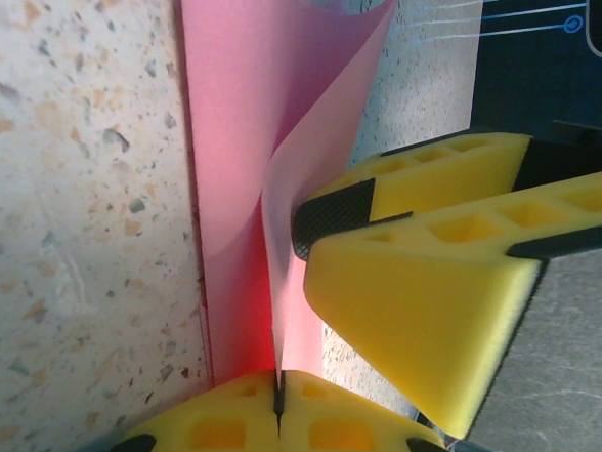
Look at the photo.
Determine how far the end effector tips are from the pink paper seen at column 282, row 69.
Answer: Roughly 7.5cm
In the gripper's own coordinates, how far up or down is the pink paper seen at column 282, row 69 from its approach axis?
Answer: Up: 6.7cm
